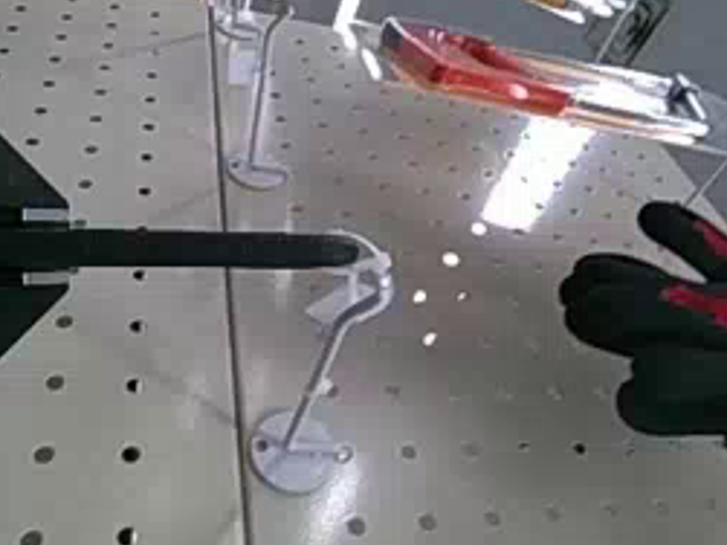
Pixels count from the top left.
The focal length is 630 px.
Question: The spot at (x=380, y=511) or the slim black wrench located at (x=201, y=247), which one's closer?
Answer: slim black wrench located at (x=201, y=247)

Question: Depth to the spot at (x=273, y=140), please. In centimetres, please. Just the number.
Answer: 38

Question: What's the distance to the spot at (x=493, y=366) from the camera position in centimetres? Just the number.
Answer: 32

